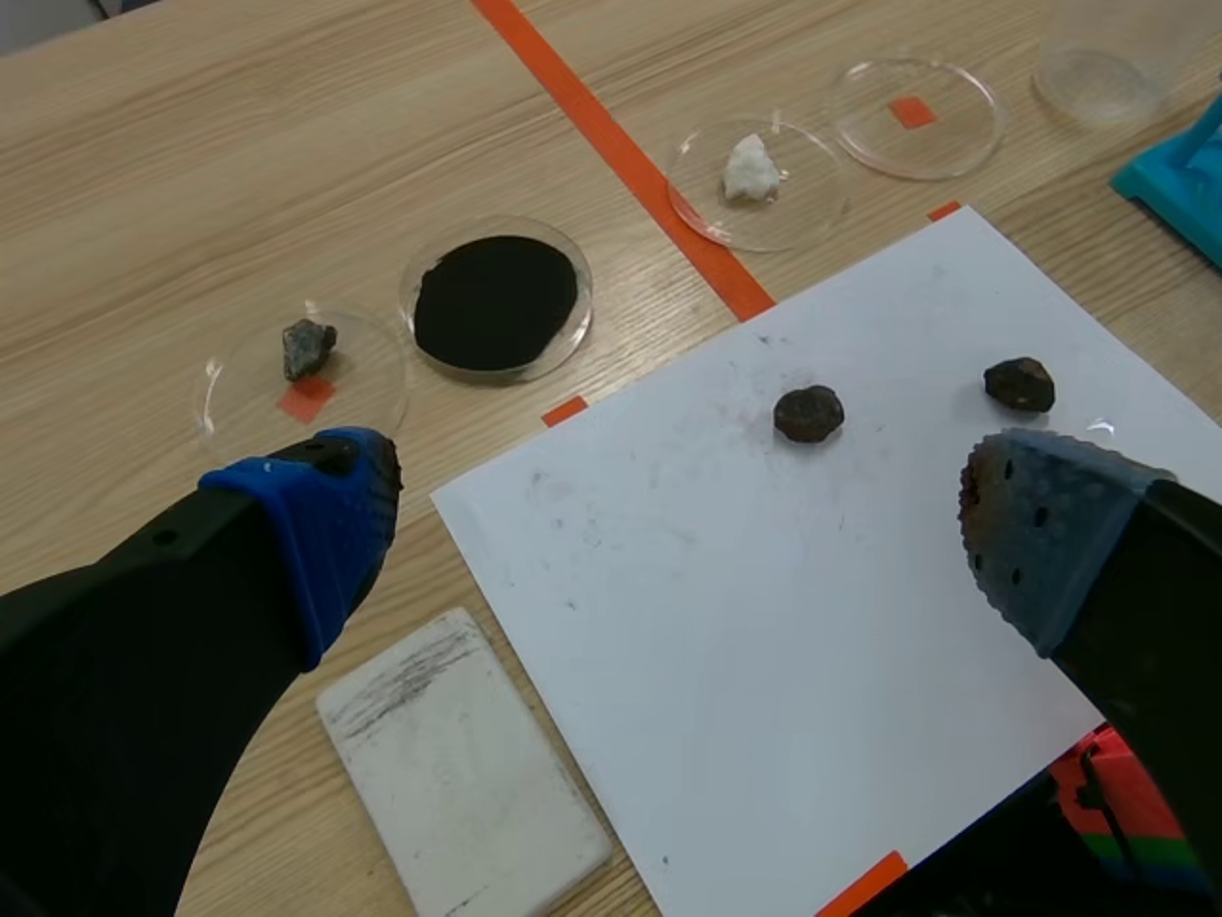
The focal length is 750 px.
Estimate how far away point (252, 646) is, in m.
0.086
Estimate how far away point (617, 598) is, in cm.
29.5
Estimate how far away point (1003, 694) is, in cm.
27.6
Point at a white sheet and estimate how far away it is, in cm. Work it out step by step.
Pixel: (764, 633)
Edge pixels: (749, 323), (1007, 795)
Span in pixels = sqrt((1007 - 749)**2 + (795 - 323)**2) = 538 px
True span ~ 21.7 cm
Distance = focal length * true span / span in pixels = 750 * 21.7 / 538 = 30.3 cm
